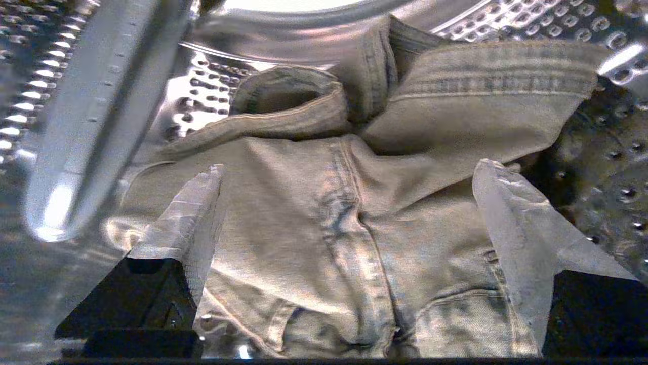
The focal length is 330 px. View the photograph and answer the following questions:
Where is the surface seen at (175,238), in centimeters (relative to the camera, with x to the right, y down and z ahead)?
(-3.8, 1.4, 8.3)

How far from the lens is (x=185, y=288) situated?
82 millimetres

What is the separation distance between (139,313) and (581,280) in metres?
0.090

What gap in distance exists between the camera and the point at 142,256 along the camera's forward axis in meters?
0.077

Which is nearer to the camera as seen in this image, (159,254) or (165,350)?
(165,350)

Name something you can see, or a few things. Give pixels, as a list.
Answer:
- crumpled denim-like cloth [304, 212]
- steel drum wall [26, 108]

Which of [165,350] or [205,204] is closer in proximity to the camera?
[165,350]

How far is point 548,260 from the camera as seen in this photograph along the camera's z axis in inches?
2.97

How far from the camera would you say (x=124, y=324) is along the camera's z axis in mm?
62

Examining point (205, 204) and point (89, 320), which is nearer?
point (89, 320)

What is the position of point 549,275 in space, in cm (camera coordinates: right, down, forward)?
(5.2, 2.1, 7.5)

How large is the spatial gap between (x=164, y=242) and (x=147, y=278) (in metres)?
0.012

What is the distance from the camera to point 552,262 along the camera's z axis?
7.4 cm

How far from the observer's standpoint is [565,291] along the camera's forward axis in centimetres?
6.9

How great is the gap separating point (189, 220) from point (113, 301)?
1.09 inches

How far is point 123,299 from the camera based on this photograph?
6.7 centimetres

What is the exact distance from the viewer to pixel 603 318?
0.060m
